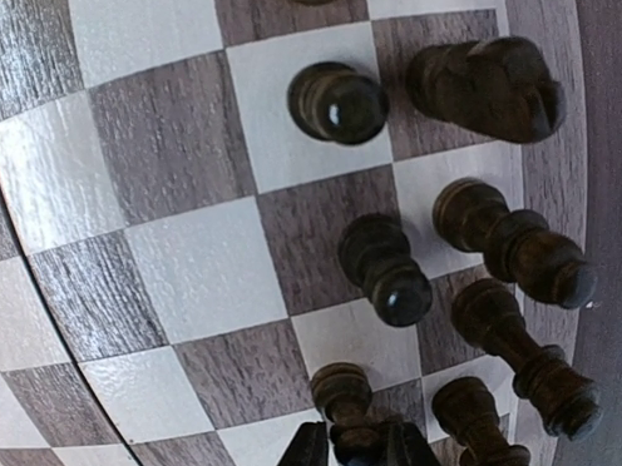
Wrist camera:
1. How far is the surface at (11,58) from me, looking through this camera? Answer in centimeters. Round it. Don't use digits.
Seven centimetres.
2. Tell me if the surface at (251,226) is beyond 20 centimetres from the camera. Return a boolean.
False
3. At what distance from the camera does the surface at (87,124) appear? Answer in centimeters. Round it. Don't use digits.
Eight centimetres.
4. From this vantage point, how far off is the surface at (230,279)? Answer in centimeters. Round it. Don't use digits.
Nine centimetres.
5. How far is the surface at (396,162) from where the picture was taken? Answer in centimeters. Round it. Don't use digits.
Nine centimetres.
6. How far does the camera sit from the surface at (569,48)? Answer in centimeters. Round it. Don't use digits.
Eight centimetres.
